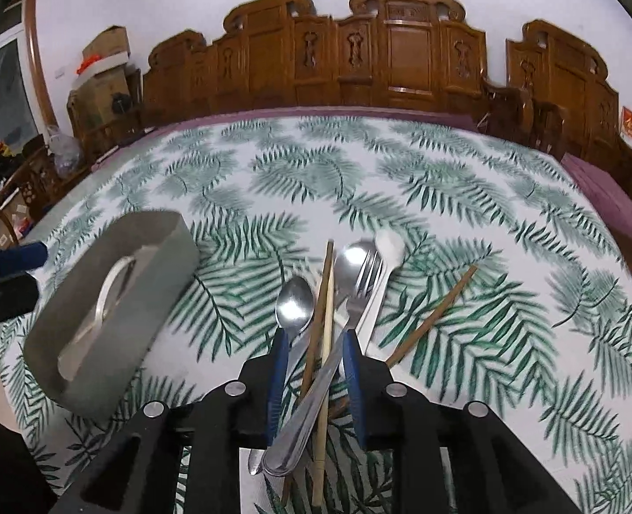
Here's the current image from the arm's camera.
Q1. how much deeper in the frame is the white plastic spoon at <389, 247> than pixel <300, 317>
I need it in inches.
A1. 1.1 in

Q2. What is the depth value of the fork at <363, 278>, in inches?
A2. 8.3 in

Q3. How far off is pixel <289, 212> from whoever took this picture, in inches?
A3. 12.0 in

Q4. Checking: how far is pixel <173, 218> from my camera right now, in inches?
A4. 9.5 in

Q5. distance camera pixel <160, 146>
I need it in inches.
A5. 25.6 in

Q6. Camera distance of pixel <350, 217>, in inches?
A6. 11.3 in

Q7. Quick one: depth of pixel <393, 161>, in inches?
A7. 15.2 in

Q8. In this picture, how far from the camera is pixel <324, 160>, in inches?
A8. 15.8 in

